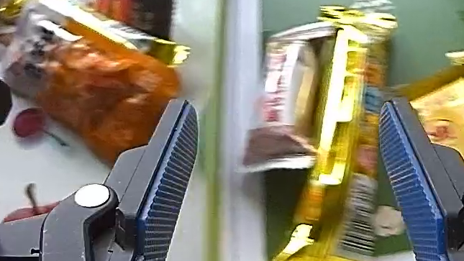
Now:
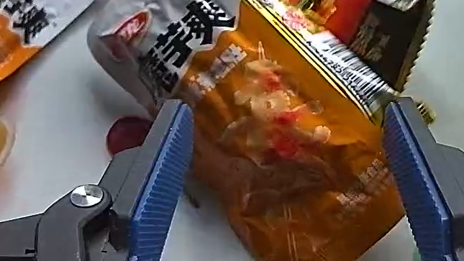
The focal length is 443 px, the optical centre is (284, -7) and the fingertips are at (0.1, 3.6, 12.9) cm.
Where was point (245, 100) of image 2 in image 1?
[73, 64]
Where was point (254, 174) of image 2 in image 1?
[85, 103]
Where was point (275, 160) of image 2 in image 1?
[93, 90]
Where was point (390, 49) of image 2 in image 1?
[156, 20]
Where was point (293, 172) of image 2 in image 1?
[105, 94]
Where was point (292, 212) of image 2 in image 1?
[112, 119]
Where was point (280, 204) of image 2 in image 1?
[105, 117]
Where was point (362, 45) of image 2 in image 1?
[137, 22]
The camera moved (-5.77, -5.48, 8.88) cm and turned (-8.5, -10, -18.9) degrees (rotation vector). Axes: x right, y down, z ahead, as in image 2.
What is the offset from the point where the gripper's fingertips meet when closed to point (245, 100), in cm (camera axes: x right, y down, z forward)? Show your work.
Same point in image 1: (73, 64)
Lens distortion: large, but it has little effect on this depth
Without the rotation = (73, 64) rotated by (8.5, 10, 18.9) degrees = (160, -59)
Disparity in y = -59 - 100 = -159 px
Pixels from centre = -59 - (-7) = -52 px
Depth = (focal length × move down - pixels from centre × move ahead) / disparity = (443 × (-5.48) - (-52) × 8.88) / (-159) = (-2427.64 - (-461.76)) / (-159) = -1965.88 / (-159) = 12.4 cm
Right of the camera = (x - centre x) × depth / focal length = (245 - 284) × 12.4 / 443 = -1.1 cm
Down from the camera = (y - centre y) × depth / focal length = (100 - (-7)) × 12.4 / 443 = 3.0 cm
From the fingertips = (right, down, depth) - fingertips = (-1.1, 3.0, 12.4) - (0.1, 3.6, 12.9) = (-1.2, -0.6, -0.5) cm
If I closed now, would that point be between the fingertips? yes
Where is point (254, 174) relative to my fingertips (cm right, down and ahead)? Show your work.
Same point in image 1: (85, 103)
Lens distortion: large, but it has little effect on this depth
Without the rotation = (85, 103) rotated by (8.5, 10, 18.9) degrees = (161, -21)
Disparity in y = -21 - 174 = -195 px
Pixels from centre = -21 - (-7) = -14 px
Depth = (focal length × move down - pixels from centre × move ahead) / disparity = (443 × (-5.48) - (-14) × 8.88) / (-195) = (-2427.64 - (-124.32)) / (-195) = -2303.32 / (-195) = 11.8 cm
Right of the camera ≈ -0.9 cm
Down from the camera ≈ 5.1 cm
From the fingertips = (right, down, depth) - fingertips = (-0.9, 5.1, 11.8) - (0.1, 3.6, 12.9) = (-1.0, 1.5, -1.1) cm
If I closed now, would that point be between the fingertips? maybe
